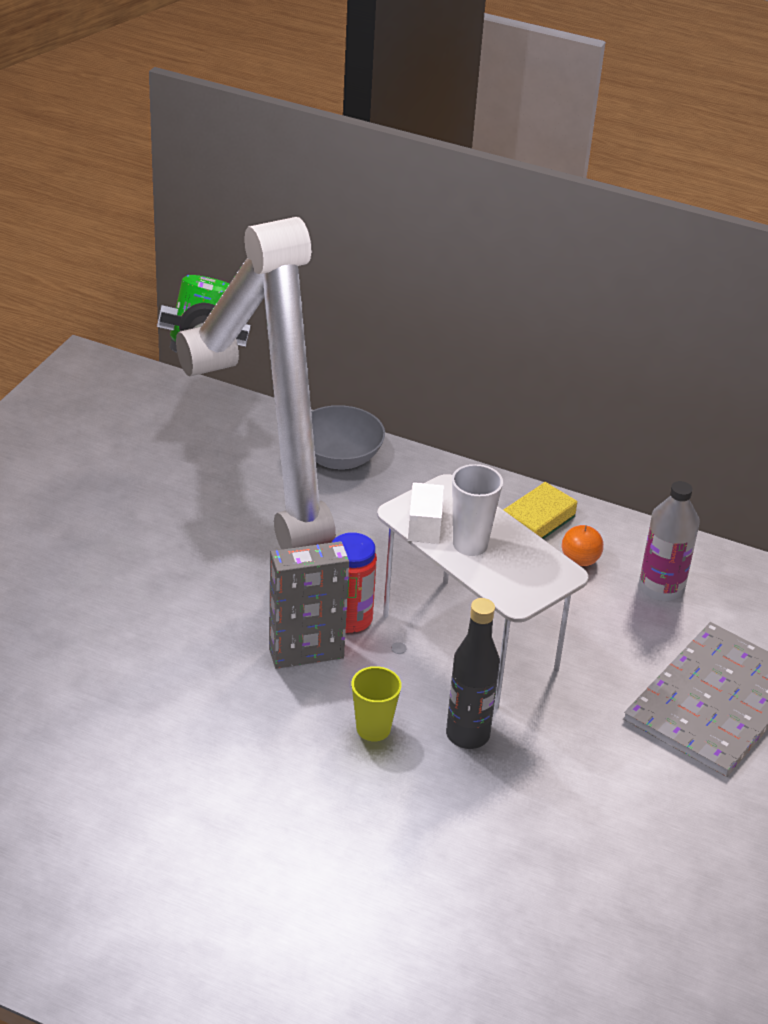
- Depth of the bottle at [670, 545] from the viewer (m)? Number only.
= 2.51
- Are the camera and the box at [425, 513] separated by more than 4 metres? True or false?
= False
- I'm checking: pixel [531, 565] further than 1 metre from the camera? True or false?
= True
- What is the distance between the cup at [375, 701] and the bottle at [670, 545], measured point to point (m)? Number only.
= 0.52
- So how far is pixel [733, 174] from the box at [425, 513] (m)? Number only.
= 2.97
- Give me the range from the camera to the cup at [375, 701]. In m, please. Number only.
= 2.27
